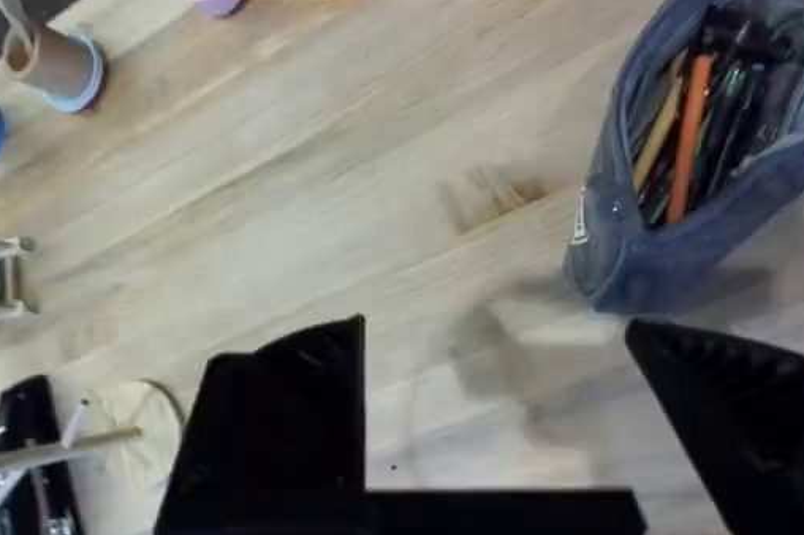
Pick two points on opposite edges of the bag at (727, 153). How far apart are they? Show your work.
True size ≈ 12.3 cm
Edge pixels: (615, 78), (794, 197)
Apparent size = √((794 − 615)² + (197 − 78)²) = 215 px
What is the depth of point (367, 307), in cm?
48.7
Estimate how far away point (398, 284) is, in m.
0.48
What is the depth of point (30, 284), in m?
0.63
